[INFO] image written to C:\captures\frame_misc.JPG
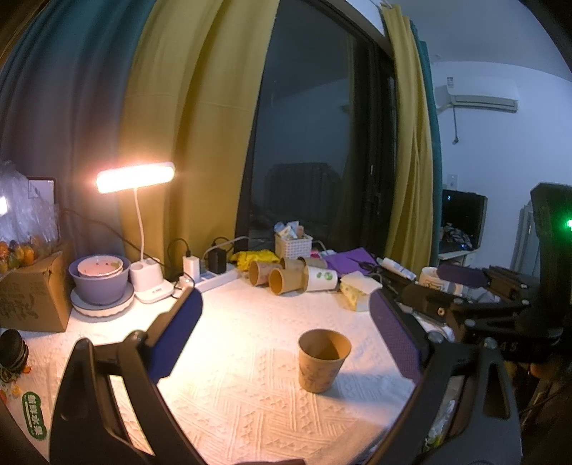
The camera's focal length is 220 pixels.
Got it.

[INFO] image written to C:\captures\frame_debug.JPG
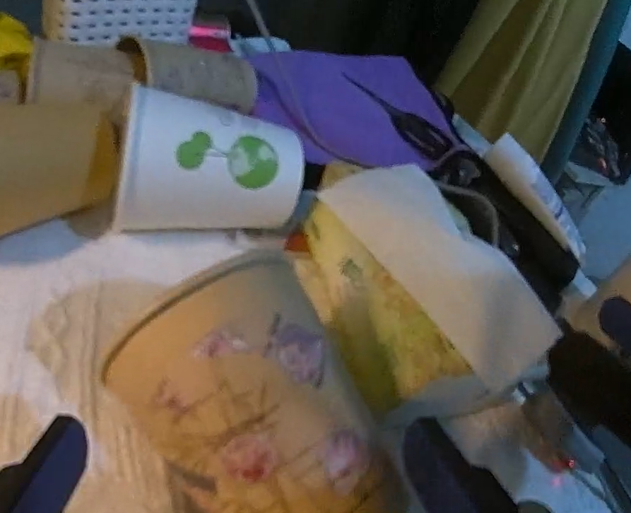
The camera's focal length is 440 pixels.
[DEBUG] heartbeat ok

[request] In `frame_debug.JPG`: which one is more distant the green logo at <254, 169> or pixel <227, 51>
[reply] pixel <227, 51>
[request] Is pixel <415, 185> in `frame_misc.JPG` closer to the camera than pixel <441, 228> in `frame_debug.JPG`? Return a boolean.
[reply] false
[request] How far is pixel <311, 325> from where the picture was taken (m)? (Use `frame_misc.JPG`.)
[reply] 0.434m
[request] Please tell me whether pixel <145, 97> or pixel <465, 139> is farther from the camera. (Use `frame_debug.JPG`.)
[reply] pixel <465, 139>
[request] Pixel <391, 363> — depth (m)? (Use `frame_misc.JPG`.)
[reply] 0.306m
